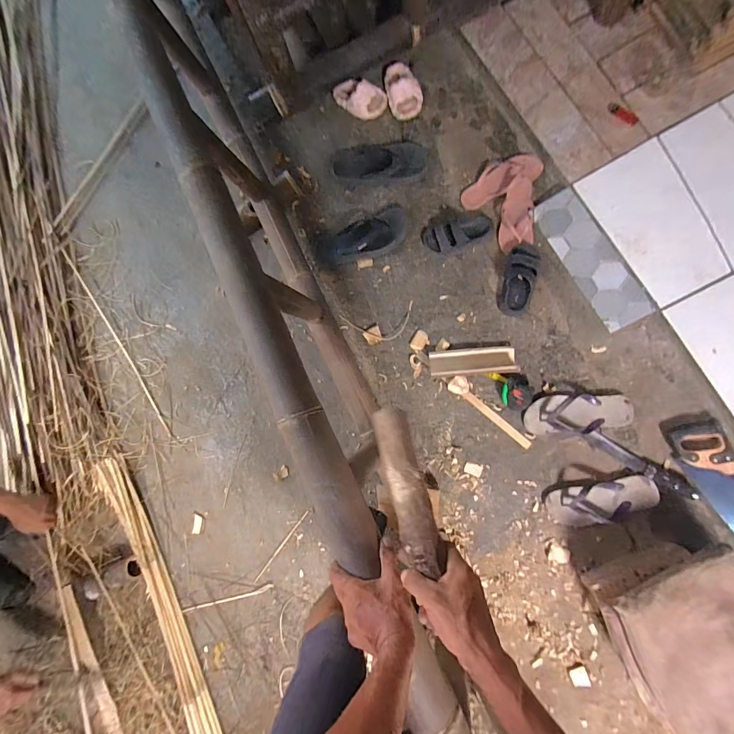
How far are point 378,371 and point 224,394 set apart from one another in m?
0.505

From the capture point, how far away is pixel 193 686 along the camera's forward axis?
40.98 inches

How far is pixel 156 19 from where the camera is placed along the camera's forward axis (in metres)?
0.885

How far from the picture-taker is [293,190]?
1.108 metres

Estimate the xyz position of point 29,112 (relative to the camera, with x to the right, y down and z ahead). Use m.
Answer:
(-1.203, -0.906, 1.272)

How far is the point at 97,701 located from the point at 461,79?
6.896ft

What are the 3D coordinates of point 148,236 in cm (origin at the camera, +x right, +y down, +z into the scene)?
(-74.3, -44.3, 121.4)

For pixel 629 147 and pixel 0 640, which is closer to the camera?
pixel 629 147

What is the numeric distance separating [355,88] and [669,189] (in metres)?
0.893

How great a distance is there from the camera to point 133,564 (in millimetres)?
1096

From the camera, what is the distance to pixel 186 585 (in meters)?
1.092

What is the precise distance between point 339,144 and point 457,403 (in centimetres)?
86.3

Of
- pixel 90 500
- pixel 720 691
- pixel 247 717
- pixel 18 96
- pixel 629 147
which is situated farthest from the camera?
pixel 18 96

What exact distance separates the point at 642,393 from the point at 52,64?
85.81 inches

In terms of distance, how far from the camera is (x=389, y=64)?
42.52 inches

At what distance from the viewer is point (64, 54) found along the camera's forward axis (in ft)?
4.150

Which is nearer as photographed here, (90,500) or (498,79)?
(498,79)

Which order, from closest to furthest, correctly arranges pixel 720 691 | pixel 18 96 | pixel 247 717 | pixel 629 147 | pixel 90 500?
pixel 720 691, pixel 629 147, pixel 247 717, pixel 90 500, pixel 18 96

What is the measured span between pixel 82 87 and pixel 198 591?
175.2cm

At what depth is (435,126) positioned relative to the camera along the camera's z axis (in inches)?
41.99

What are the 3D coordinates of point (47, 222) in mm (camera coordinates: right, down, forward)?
(-1094, -495, 1222)

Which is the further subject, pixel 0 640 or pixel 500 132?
pixel 0 640

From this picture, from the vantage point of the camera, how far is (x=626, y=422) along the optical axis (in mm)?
897
